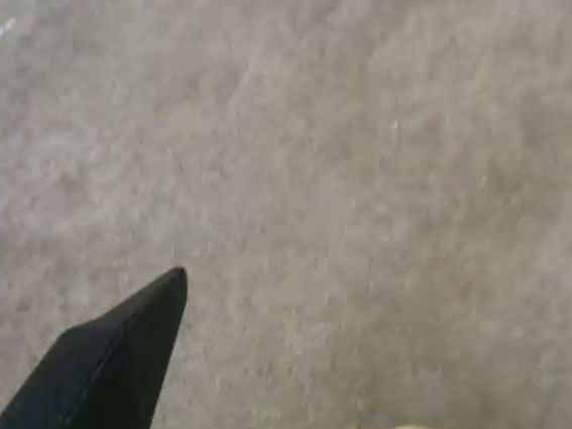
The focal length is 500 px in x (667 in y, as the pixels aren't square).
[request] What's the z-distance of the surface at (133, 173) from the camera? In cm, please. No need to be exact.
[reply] 44 cm
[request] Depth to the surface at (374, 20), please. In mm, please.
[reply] 514 mm
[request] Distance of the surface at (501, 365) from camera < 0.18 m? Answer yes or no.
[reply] no
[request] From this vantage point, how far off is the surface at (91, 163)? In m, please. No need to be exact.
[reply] 0.45 m
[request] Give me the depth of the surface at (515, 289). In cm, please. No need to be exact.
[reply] 37 cm
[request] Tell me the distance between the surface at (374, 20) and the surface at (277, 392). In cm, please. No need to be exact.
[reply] 31 cm
